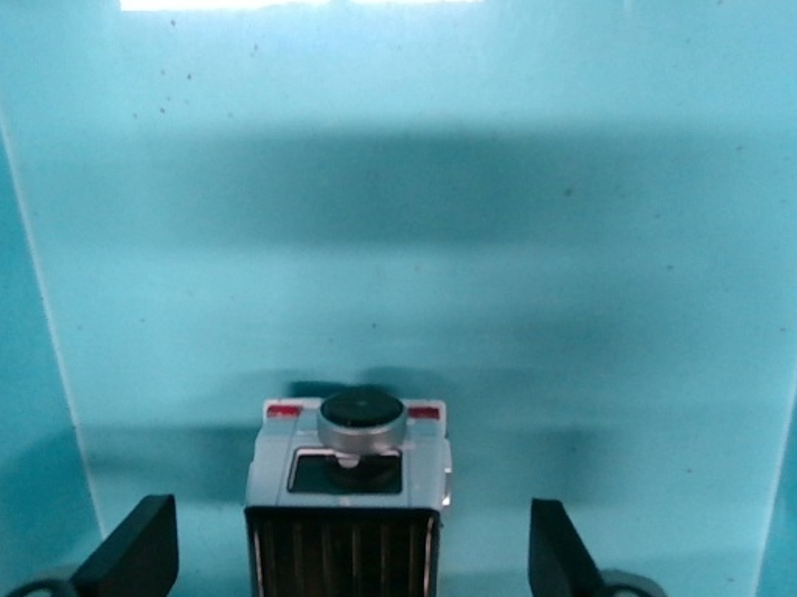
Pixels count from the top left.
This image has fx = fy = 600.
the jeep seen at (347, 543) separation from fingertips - 28 millimetres
